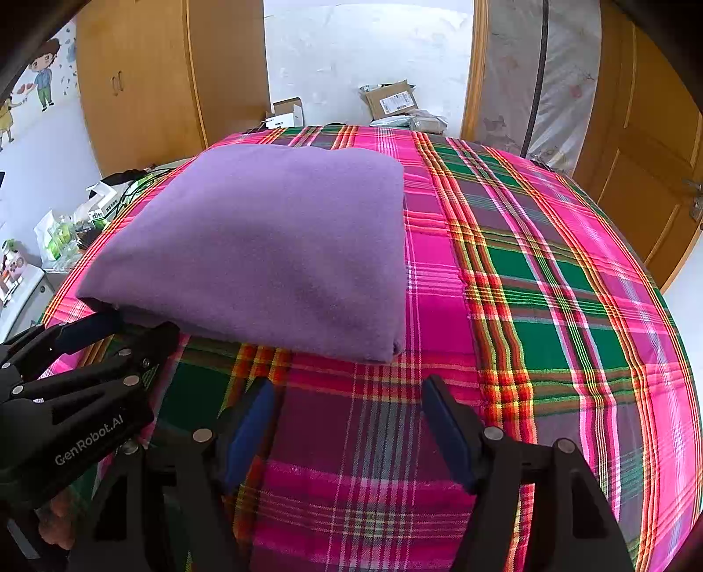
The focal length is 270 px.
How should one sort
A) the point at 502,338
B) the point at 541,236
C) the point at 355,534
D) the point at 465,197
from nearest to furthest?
the point at 355,534 → the point at 502,338 → the point at 541,236 → the point at 465,197

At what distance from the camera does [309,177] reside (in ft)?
0.529

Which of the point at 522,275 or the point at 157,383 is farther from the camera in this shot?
the point at 522,275

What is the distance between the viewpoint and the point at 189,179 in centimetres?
18.8

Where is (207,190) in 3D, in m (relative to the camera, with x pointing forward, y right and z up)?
(0.159, -0.100, 0.082)

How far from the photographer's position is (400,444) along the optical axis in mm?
109

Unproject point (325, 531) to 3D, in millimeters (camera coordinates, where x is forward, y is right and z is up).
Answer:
(83, -10, -92)

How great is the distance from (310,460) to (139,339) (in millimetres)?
101

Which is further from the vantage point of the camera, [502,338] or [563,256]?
[563,256]

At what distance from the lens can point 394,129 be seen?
1.385 feet

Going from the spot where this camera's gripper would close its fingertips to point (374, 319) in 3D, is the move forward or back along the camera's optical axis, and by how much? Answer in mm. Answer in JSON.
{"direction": "back", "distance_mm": 20}

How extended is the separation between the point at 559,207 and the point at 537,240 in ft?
0.449

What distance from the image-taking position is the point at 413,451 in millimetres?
106

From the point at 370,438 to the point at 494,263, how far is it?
0.155 metres

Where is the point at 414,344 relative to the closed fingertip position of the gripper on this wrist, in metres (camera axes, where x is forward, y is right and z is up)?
(0.012, 0.033, 0.017)

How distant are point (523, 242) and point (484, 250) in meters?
0.051

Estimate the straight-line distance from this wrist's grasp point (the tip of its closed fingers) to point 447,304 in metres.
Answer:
0.075

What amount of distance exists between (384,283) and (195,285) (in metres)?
0.091

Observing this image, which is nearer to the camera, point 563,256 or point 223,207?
point 223,207

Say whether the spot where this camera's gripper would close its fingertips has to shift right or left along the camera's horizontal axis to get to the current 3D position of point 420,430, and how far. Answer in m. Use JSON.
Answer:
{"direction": "right", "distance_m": 0.031}

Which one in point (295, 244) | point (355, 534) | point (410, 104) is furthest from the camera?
point (410, 104)

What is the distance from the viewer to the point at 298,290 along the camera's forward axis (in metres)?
0.114

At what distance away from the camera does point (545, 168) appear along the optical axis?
37.3cm

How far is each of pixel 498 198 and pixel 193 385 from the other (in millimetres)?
328

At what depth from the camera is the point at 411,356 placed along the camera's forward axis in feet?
0.448

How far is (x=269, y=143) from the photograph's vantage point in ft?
1.263

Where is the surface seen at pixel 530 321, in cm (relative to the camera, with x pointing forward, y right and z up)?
(14.9, 11.8, -0.9)
